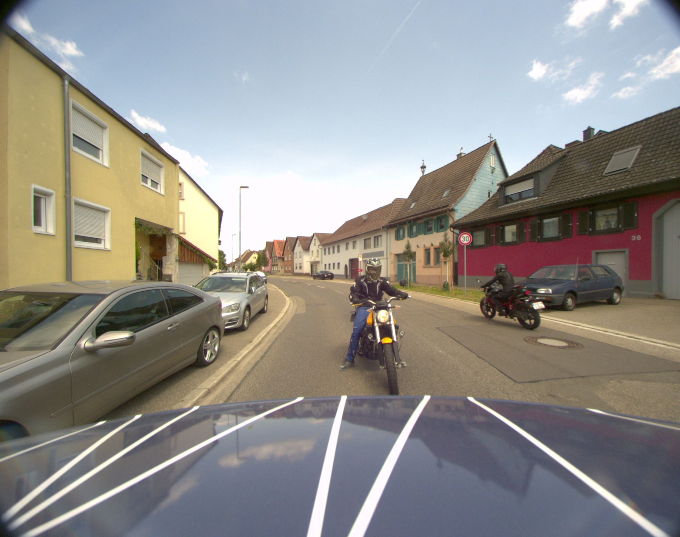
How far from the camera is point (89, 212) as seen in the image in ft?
25.4

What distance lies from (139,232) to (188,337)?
8.64 m

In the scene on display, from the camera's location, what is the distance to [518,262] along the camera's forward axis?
1395cm

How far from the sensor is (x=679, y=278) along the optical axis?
8.80m

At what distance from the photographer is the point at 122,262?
8.90 m

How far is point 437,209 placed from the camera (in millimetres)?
19449

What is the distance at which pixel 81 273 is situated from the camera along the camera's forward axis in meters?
7.38

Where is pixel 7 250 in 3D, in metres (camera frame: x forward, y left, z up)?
(5.65, 7.41, 0.40)

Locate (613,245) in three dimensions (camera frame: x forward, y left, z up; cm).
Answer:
(1030, -1170, 97)

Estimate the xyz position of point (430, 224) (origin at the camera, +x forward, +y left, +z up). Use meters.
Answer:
(21.60, -7.96, 3.87)

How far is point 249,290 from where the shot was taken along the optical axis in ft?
24.3

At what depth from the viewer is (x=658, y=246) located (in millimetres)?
9261

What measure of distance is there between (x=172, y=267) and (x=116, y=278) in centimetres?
351

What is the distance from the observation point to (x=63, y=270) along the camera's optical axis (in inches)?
262

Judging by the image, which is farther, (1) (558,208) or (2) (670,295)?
(1) (558,208)

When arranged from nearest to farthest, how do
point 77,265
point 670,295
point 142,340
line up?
point 142,340
point 77,265
point 670,295

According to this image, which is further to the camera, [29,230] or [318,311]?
[318,311]

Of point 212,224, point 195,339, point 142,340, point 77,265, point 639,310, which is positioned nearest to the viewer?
point 142,340

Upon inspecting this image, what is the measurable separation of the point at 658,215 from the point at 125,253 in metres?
19.9

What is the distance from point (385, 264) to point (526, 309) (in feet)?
72.7

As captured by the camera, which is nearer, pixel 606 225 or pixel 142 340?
pixel 142 340

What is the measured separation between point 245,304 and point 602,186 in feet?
50.4

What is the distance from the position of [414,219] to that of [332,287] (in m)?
9.45
